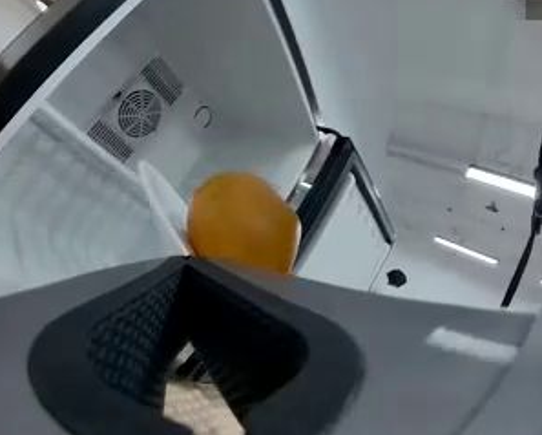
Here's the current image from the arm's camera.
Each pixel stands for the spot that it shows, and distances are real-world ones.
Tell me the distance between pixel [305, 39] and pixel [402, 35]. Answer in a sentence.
The distance is about 5.8 feet.
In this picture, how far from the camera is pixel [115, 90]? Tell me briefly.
Somewhere near 1.1 feet.
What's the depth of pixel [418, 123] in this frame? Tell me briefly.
12.6 feet, roughly.
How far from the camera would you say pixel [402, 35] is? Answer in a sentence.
The depth is 8.7 feet.
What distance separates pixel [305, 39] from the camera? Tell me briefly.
5.4 feet from the camera.
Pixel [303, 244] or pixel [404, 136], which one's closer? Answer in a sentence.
Pixel [303, 244] is closer to the camera.
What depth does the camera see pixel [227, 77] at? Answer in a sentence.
I'd say 1.3 feet.
